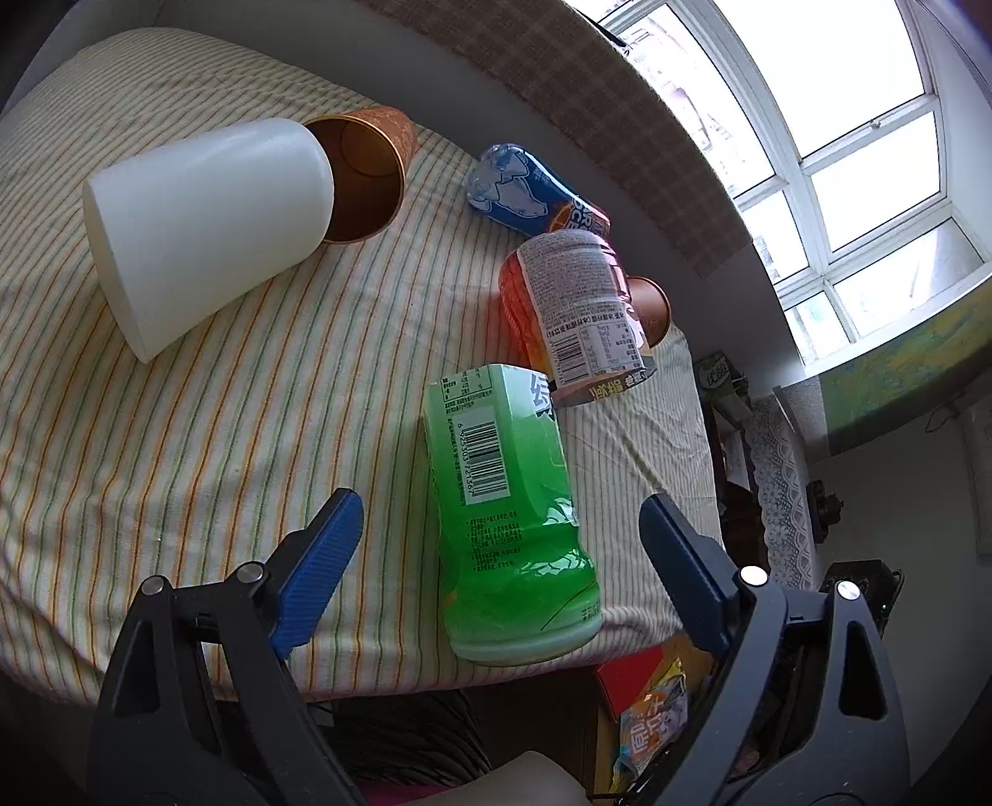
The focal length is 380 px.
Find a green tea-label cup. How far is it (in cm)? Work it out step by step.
Location: (509, 515)
Endpoints: (440, 522), (573, 507)
Size in pixels = √((573 - 440)² + (522 - 507)²) = 134 px
True size ≈ 4.9 cm
Depth = focal length × true size / size in pixels = 380 × 4.9 / 134 = 13.9 cm
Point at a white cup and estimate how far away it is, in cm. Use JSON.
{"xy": [205, 224], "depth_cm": 8.1}
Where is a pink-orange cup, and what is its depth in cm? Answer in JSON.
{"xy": [650, 310], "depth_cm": 29.8}
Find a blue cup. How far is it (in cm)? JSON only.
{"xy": [534, 199], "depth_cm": 26.3}
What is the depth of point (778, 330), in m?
0.712
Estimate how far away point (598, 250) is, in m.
0.209
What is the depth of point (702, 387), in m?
0.805
